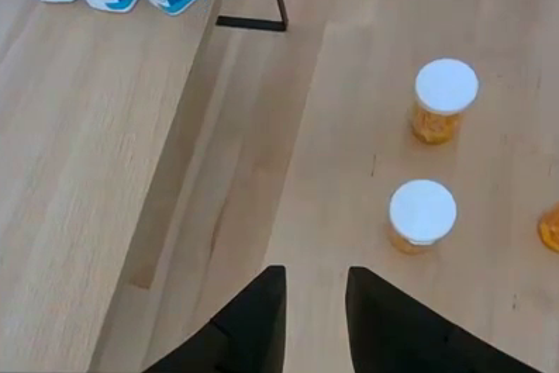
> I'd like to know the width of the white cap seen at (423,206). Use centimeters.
About 4.4 centimeters.
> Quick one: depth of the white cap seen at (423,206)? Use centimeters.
About 32.0 centimeters.
